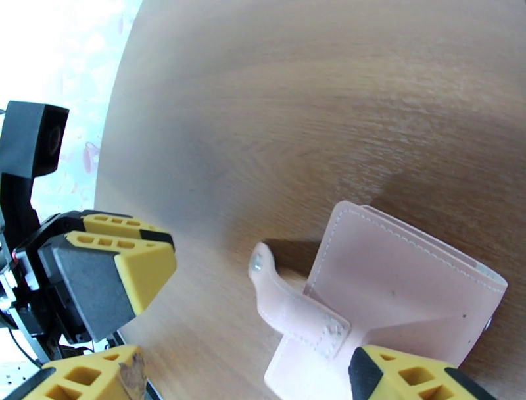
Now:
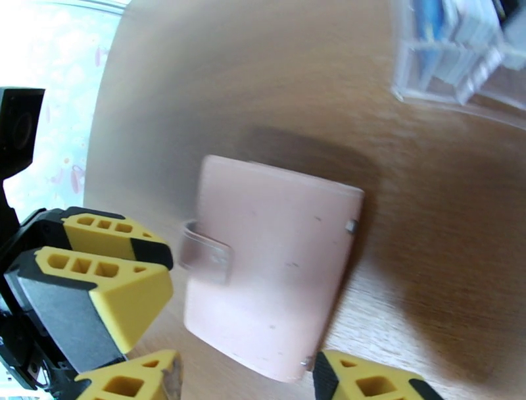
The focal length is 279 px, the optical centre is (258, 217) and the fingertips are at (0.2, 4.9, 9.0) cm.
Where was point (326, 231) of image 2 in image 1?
[466, 330]
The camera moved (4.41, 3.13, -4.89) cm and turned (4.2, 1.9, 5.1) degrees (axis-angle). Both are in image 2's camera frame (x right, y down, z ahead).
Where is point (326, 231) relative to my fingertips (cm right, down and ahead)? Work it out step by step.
Same point in image 1: (466, 330)
Lens distortion: too large to triangulate
Depth by eye ≈ 11.5 cm
Right of the camera = (x − centre x) × depth / focal length = (326 − 258) × 11.5 / 279 = 2.8 cm
Down from the camera = (y − centre y) × depth / focal length = (231 − 217) × 11.5 / 279 = 0.6 cm
From the fingertips = (right, down, depth) − fingertips = (2.8, 0.6, 11.5) − (0.2, 4.9, 9.0) = (2.6, -4.3, 2.5) cm
Between the fingers? no
